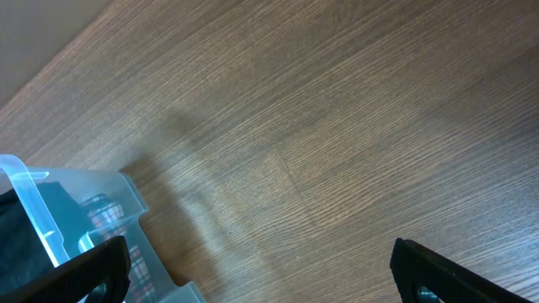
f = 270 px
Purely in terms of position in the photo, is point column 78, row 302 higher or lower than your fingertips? Point column 78, row 302 is lower in the photo.
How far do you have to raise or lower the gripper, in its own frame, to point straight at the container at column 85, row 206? It's 10.5 cm down.
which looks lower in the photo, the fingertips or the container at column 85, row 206 In the photo, the fingertips appear lower than the container at column 85, row 206.
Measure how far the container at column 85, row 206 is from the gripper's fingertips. Looks like 27.8 cm.
